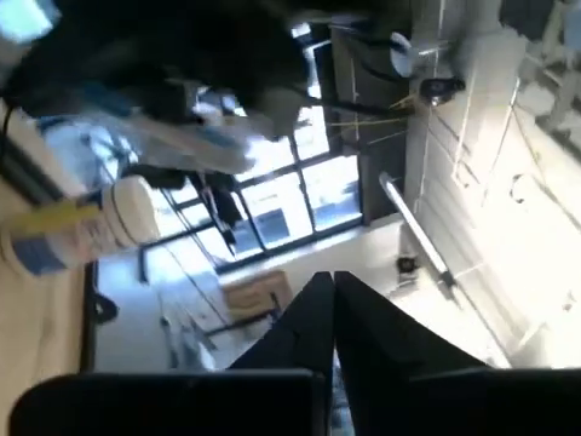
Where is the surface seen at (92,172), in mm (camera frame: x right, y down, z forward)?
(-1518, -348, 3019)

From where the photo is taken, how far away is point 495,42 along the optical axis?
291.3cm

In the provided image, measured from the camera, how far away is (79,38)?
0.184 meters

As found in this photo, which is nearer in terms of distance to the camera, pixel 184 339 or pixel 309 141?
pixel 184 339

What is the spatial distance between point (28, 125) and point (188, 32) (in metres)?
0.708

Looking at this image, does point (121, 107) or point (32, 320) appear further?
point (32, 320)

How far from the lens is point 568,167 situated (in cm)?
257.9

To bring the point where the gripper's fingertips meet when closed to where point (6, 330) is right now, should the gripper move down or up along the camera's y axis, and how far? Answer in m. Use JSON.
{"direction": "down", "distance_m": 0.135}

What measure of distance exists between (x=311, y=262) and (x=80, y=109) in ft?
17.985

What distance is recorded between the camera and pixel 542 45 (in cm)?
236.7

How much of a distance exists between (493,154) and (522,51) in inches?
36.09

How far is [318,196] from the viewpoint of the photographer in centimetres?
511.4

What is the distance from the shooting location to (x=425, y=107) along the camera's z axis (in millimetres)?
4174

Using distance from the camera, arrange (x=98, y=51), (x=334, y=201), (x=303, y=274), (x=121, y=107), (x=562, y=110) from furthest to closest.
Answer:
(x=303, y=274), (x=334, y=201), (x=562, y=110), (x=121, y=107), (x=98, y=51)

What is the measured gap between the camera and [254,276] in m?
5.619

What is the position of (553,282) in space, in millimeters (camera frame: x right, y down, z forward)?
(2114, 521, 3054)

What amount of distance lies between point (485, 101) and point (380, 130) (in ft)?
4.947

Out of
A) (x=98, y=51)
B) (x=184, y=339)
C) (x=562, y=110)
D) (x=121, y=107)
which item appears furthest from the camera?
(x=184, y=339)

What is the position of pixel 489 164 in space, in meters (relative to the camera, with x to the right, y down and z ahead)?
(1.783, -0.482, 3.434)

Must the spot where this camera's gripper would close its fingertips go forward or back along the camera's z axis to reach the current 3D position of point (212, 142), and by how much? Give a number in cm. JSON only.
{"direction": "forward", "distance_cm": 14.4}

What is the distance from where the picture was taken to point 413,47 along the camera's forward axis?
239.2 cm

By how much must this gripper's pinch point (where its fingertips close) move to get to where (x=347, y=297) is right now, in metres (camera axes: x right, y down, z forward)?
(0.000, -0.001, -0.022)

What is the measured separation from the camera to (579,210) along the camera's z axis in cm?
258.5

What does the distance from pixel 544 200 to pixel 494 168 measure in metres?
0.573

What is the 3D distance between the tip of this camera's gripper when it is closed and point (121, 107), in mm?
166

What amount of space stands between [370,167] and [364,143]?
371 millimetres

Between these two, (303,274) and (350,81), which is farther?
(303,274)
